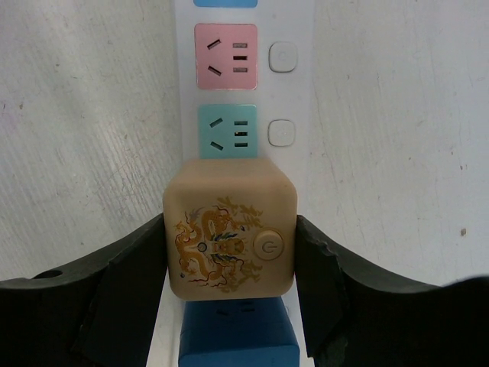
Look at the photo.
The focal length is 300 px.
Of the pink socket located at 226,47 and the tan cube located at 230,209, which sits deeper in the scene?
pink socket
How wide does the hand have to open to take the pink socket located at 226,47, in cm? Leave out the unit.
3.3
